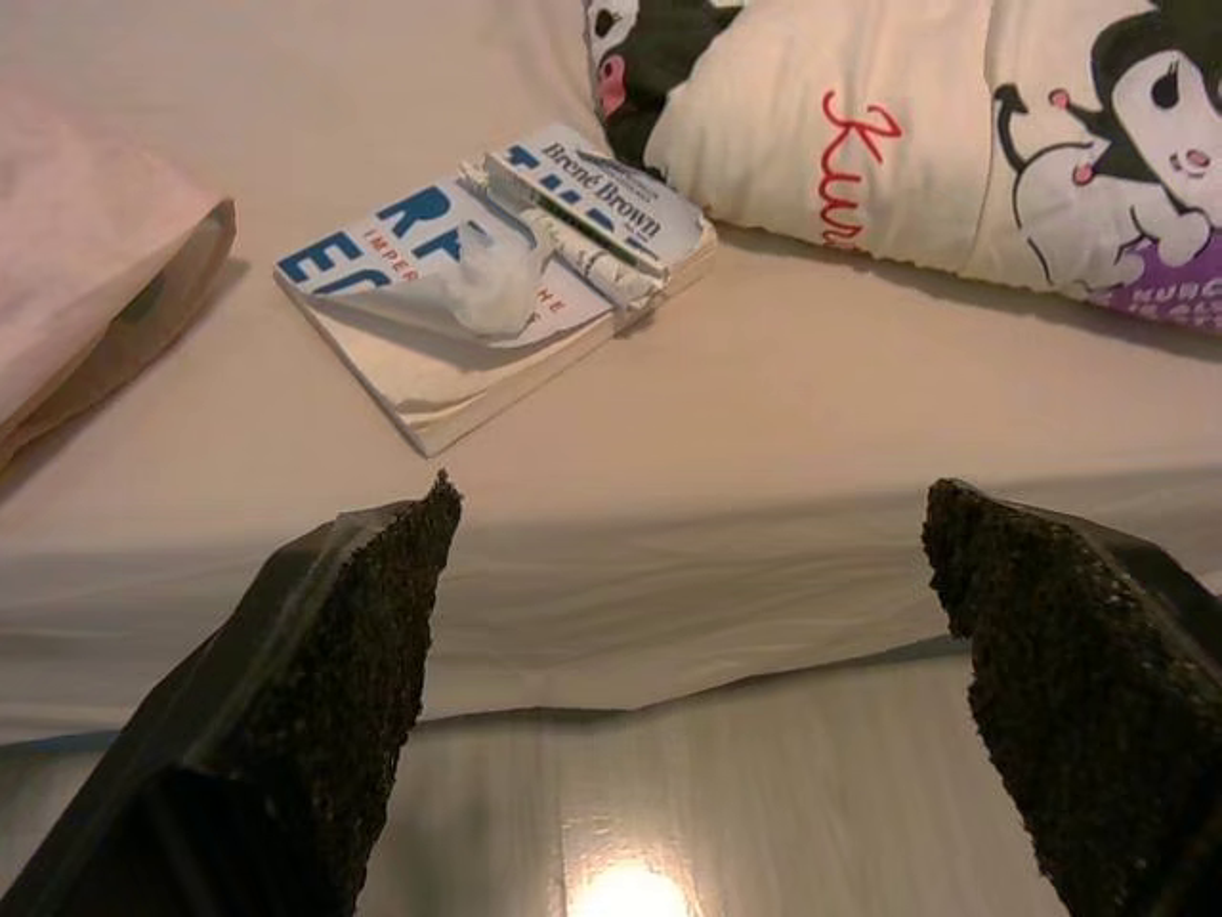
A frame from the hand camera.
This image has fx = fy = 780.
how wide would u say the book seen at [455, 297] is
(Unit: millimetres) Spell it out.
one hundred ninety-seven millimetres
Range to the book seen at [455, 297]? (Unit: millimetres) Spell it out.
three hundred ninety-seven millimetres
